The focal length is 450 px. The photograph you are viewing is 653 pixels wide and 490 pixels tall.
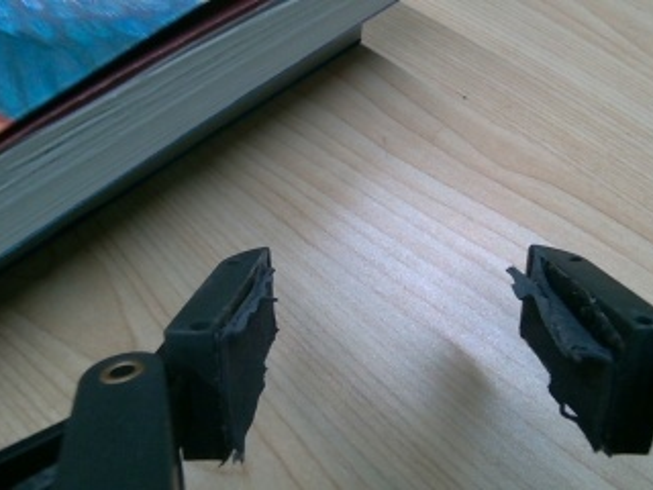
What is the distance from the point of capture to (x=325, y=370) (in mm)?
116

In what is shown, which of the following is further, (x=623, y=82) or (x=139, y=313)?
(x=623, y=82)

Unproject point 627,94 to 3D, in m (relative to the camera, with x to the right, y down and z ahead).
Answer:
(0.123, -0.061, 0.170)

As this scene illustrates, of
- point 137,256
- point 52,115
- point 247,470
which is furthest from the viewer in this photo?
point 137,256

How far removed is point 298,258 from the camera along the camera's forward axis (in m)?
0.132

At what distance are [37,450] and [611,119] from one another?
7.70 inches

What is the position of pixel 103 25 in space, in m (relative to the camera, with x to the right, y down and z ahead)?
(-0.043, -0.043, 0.090)

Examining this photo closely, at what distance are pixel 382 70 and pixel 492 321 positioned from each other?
106 mm

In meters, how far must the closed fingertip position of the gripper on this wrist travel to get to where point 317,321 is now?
0.027

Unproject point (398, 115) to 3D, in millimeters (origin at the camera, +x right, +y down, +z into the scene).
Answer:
(27, -48, 161)

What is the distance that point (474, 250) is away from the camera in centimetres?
13.4

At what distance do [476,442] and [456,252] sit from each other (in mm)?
54

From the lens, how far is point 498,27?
0.617ft

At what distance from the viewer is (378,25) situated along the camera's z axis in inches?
7.31

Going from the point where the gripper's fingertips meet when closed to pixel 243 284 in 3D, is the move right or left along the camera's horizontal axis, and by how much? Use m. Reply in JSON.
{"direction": "left", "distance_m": 0.032}

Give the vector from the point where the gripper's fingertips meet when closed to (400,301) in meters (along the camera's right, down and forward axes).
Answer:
(0.003, 0.009, 0.014)

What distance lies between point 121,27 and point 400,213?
88 millimetres

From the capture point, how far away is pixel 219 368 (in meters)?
0.065

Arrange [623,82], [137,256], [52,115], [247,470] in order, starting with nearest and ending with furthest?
[52,115]
[247,470]
[137,256]
[623,82]

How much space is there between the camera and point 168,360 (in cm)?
6.6

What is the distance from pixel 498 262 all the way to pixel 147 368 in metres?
0.104

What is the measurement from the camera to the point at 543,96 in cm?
16.8

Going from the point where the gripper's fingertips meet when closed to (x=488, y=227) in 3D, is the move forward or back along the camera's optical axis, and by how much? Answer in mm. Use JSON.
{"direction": "forward", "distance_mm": 27}

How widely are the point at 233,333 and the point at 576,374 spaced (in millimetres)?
56

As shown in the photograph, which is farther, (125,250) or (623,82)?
(623,82)

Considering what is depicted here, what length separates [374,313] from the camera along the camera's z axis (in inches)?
4.86

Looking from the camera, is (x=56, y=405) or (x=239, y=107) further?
(x=239, y=107)
